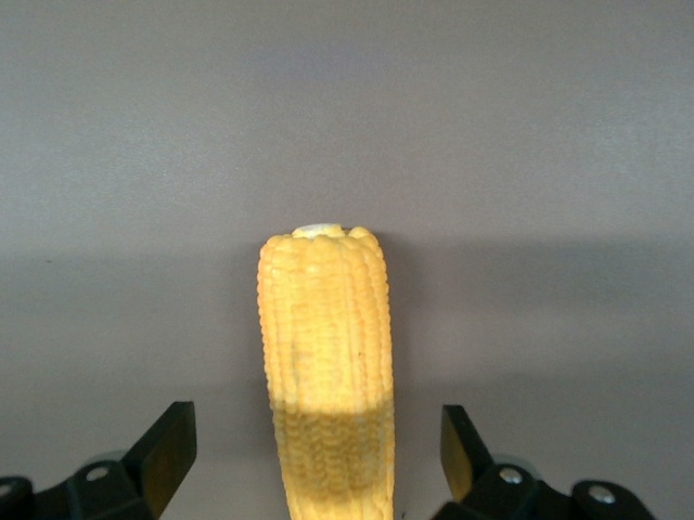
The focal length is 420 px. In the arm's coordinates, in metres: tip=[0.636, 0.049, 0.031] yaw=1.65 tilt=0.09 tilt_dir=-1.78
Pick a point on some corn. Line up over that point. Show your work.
Corn: pixel (326, 369)
Where the gripper would land: (322, 414)
Offset right in the image ≈ 0.004 m
Offset up in the image ≈ 0.023 m
Image right, in the arm's axes = (cos(yaw), sin(yaw)) = (cos(1.65), sin(1.65)) = (-0.079, 0.997)
Image up, in the arm's axes = (-sin(yaw), cos(yaw)) = (-0.997, -0.079)
Move = offset right × image right + offset up × image up = 0.004 × (-0.079, 0.997) + 0.023 × (-0.997, -0.079) = (-0.023, 0.002) m
New position = tip + move = (0.636, 0.049) + (-0.023, 0.002) = (0.613, 0.051) m
Length of the move = √((-0.023)² + 0.002²) = 0.023 m
Already lined up (within 0.02 m)? 0.023 ≥ 0.02, so no
